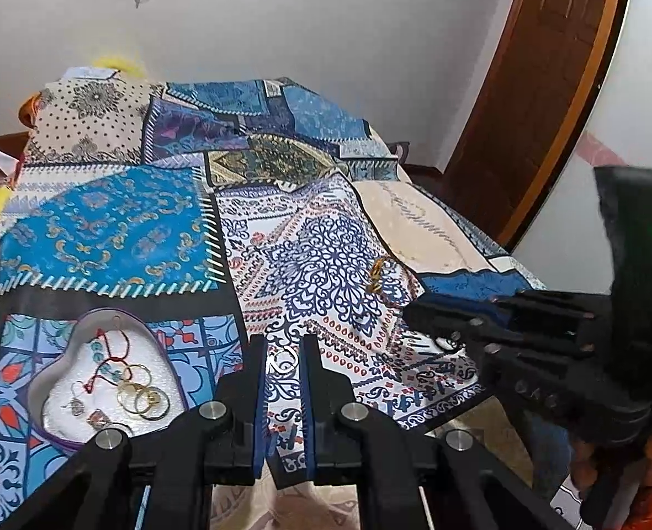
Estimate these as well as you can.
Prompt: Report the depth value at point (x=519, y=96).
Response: approximately 157.8 cm

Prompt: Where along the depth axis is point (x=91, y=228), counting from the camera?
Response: approximately 26.9 cm

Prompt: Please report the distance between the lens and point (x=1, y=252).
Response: approximately 19.8 cm

